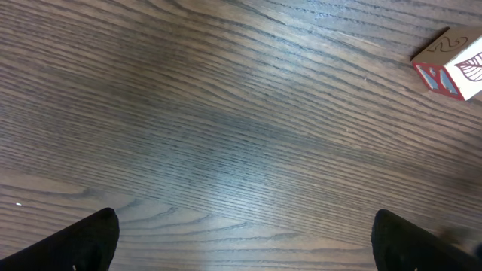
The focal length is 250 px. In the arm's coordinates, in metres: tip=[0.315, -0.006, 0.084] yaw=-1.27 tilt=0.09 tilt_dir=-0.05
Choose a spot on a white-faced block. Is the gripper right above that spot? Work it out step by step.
White-faced block: at (447, 63)
Going straight down, the gripper lands at: (237, 135)
Gap right in the image ≈ 0.118 m
Gap up in the image ≈ 0.056 m
Image right, in the arm's axes = (cos(yaw), sin(yaw)) = (cos(-1.27), sin(-1.27)) = (0.296, -0.955)
Image up, in the arm's axes = (-sin(yaw), cos(yaw)) = (0.955, 0.296)
Move = gap right · image right + gap up · image up = 0.118 · (0.296, -0.955) + 0.056 · (0.955, 0.296) = (0.088, -0.096) m
Target = tip + move = (0.315, -0.006) + (0.088, -0.096) = (0.403, -0.102) m
Length of the move = √(0.088² + (-0.096)²) = 0.130 m
Lined up (within 0.02 m)? 0.130 ≥ 0.02, so no
